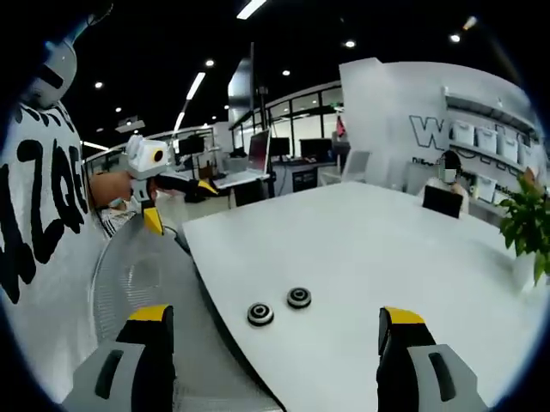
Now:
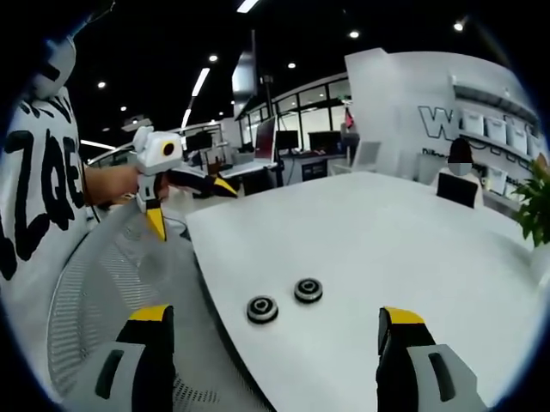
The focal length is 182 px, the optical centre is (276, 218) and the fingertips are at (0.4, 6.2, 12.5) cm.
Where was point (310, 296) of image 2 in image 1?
[301, 303]
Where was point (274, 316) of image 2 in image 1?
[270, 320]
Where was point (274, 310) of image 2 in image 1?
[270, 314]
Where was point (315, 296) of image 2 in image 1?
[305, 303]
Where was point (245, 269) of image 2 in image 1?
[243, 278]
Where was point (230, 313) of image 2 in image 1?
[232, 317]
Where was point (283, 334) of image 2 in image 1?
[279, 336]
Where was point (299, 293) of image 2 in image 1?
[291, 300]
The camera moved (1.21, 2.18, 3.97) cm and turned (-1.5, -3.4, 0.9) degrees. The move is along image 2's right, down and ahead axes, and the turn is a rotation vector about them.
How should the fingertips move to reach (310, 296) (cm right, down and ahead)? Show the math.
Same point in image 1: (301, 303)
Lens distortion: small
Without the rotation = (301, 303) rotated by (1.5, 3.4, -0.9) degrees = (313, 298)
Parallax in x = 313 − 310 = 3 px, too small to triangulate
Depth ≈ 23.5 cm
Right of the camera ≈ 4.8 cm
Down from the camera ≈ 11.0 cm
Offset = (right, down, depth) − fingertips = (4.8, 11.0, 23.5) − (0.4, 6.2, 12.5) = (4.4, 4.8, 11.0) cm
Would the fingertips close on that exact spot? no
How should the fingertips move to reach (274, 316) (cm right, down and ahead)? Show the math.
Same point in image 1: (270, 320)
Lens distortion: too large to triangulate
Depth ≈ 22.0 cm
Right of the camera ≈ -0.4 cm
Down from the camera ≈ 13.3 cm
Offset = (right, down, depth) − fingertips = (-0.4, 13.3, 22.0) − (0.4, 6.2, 12.5) = (-0.8, 7.1, 9.5) cm
Would the fingertips close on that exact spot? no
